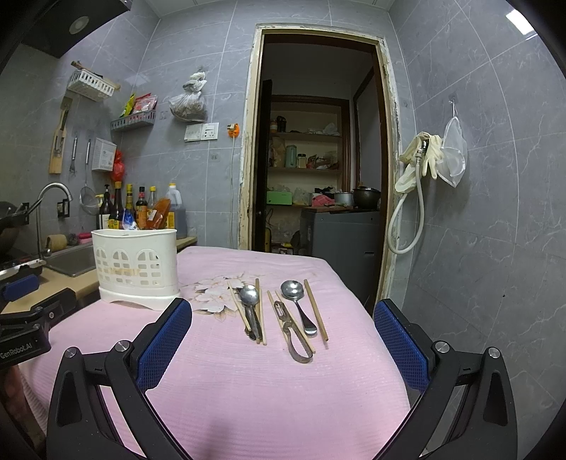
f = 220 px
Of pixel (304, 404) and pixel (275, 189), the camera is closer to pixel (304, 404).
The range from the camera to pixel (341, 285) is 17.5 inches.
The depth of pixel (347, 239) is 52.6 inches.
